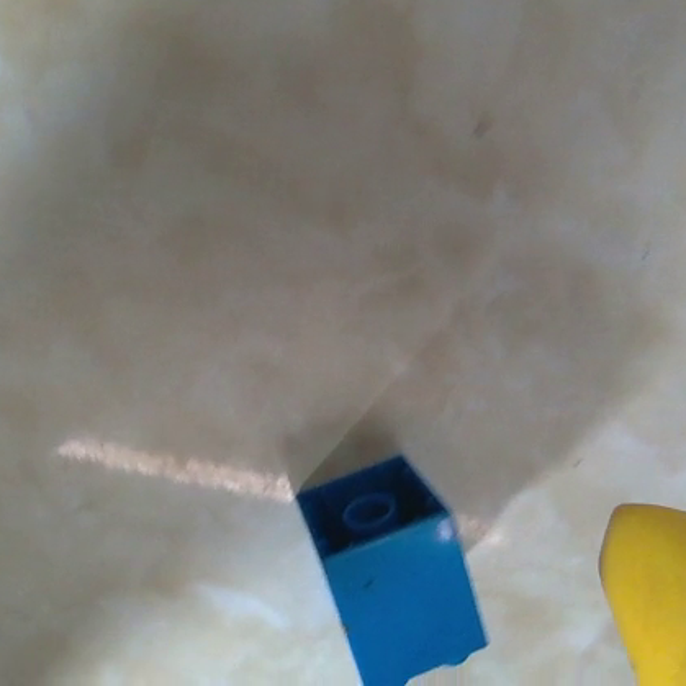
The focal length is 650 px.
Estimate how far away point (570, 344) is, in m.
0.176
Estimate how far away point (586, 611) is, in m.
0.191
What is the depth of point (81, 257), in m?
0.153
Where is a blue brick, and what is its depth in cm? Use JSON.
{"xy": [382, 531], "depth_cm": 14.8}
